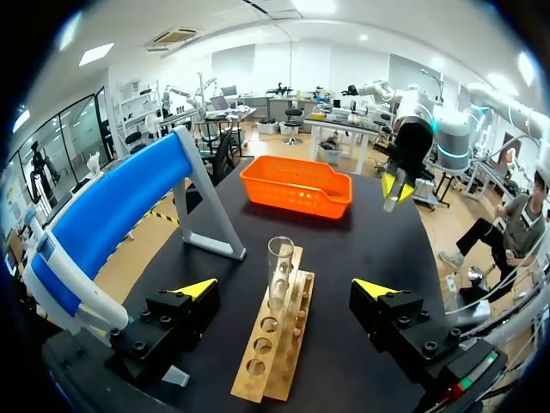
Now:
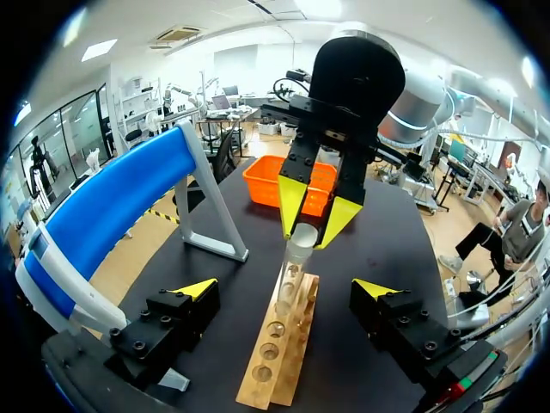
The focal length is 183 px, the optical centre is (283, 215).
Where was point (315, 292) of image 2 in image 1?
[310, 289]
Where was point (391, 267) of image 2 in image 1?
[387, 264]
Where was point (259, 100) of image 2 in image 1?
[257, 99]
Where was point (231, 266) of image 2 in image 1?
[229, 265]
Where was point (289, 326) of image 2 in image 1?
[281, 321]
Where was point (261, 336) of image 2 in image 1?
[255, 331]
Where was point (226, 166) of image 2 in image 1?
[225, 166]
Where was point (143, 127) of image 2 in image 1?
[143, 130]
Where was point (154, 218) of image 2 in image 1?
[155, 220]
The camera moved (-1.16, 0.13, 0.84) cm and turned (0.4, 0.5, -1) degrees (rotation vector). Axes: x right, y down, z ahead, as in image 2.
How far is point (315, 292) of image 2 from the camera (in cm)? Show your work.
Match in image 1: (310, 289)
Lens distortion: too large to triangulate
Depth ≈ 29.9 cm
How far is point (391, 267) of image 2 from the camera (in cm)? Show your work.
Match in image 1: (387, 264)
Lens distortion: too large to triangulate
Depth ≈ 35.2 cm
